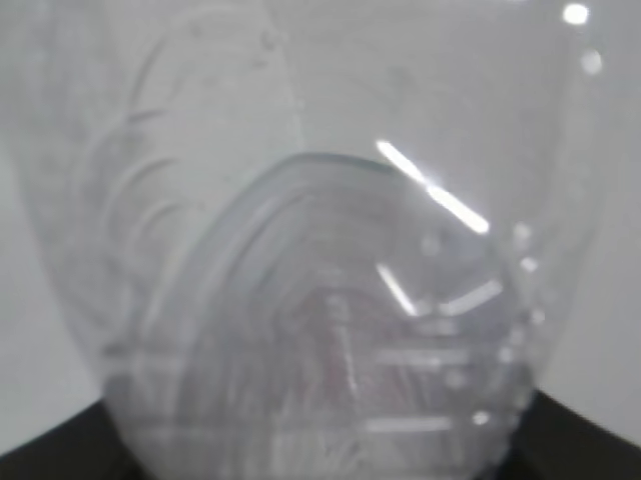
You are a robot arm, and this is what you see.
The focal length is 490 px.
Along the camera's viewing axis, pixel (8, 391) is 252 millimetres out.
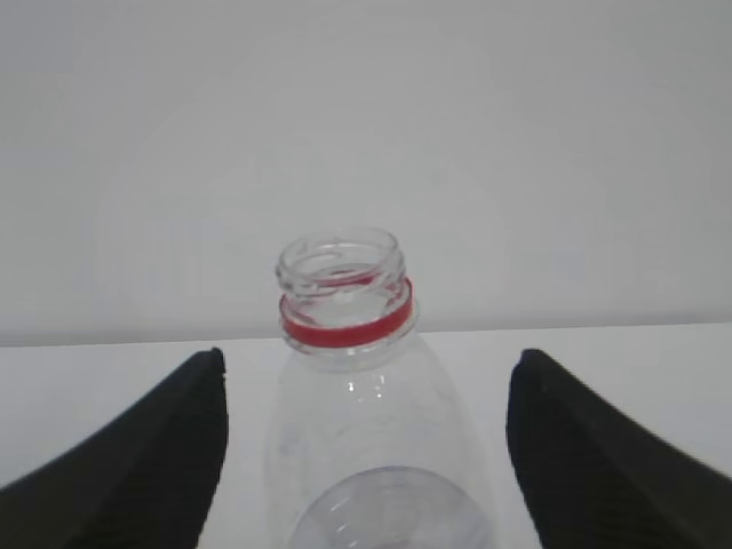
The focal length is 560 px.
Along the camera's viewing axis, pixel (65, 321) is 534 millimetres out.
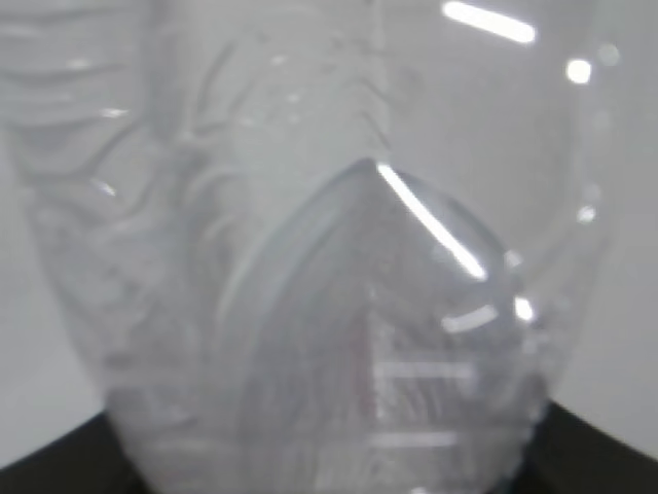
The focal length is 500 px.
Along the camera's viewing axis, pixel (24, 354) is 267 millimetres out.
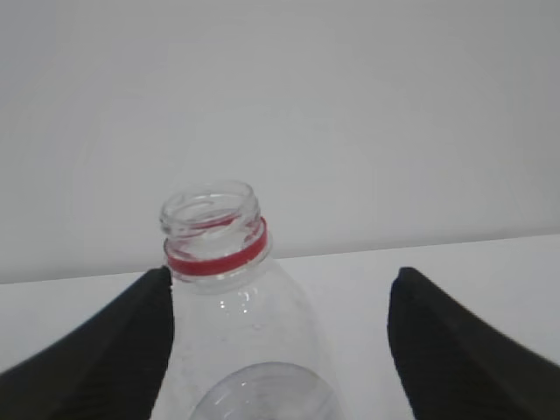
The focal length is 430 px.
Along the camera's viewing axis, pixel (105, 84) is 416 millimetres out.
